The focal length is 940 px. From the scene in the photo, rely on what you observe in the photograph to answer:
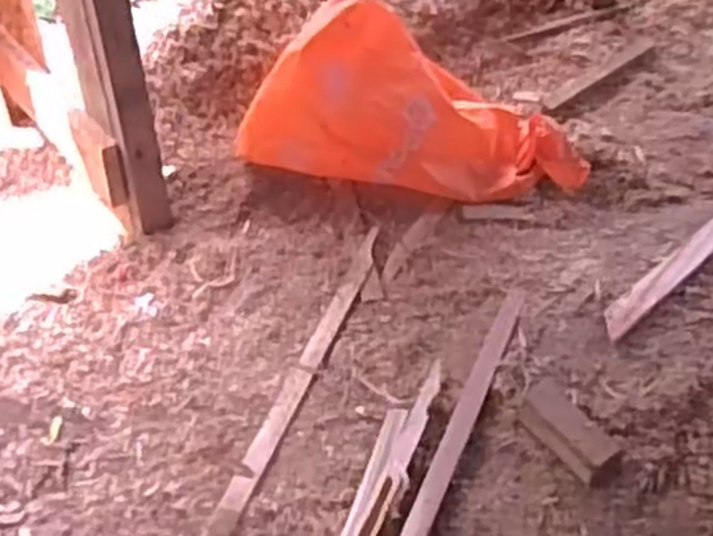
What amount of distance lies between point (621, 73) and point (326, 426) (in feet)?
2.720

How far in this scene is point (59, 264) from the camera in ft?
4.126

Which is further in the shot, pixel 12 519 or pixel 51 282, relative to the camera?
pixel 51 282

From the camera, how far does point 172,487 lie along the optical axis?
954mm

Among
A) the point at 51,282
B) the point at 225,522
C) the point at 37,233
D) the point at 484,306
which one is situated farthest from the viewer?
the point at 37,233

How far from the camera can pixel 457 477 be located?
0.945m

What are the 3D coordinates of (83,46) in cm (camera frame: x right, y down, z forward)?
(-31.1, -25.2, 106.3)

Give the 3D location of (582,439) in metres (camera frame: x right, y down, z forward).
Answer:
(0.221, 0.167, 0.924)

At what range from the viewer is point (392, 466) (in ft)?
3.101

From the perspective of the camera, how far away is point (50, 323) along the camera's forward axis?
114.8 centimetres

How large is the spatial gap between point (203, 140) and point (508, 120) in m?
0.434

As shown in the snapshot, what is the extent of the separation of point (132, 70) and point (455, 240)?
1.485 feet

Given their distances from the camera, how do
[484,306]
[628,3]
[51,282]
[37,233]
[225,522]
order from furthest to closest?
1. [628,3]
2. [37,233]
3. [51,282]
4. [484,306]
5. [225,522]

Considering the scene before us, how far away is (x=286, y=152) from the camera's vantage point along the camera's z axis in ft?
4.021

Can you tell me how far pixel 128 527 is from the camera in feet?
3.036

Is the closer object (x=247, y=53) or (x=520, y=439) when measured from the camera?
(x=520, y=439)

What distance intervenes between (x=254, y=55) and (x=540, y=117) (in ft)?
1.367

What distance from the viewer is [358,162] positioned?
123.3 centimetres

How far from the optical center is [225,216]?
3.989 feet

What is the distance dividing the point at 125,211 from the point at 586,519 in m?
0.674

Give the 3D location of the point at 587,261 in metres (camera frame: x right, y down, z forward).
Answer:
(0.290, -0.009, 1.175)

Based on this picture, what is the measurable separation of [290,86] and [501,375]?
0.470m

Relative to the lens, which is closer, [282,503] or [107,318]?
[282,503]
